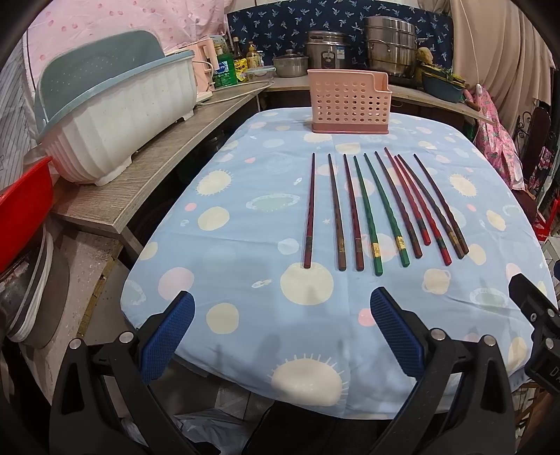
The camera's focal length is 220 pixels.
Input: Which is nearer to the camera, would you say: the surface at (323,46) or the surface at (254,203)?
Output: surface at (254,203)
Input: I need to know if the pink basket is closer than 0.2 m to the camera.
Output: Nope.
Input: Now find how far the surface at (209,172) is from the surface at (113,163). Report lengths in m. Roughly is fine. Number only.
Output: 0.19
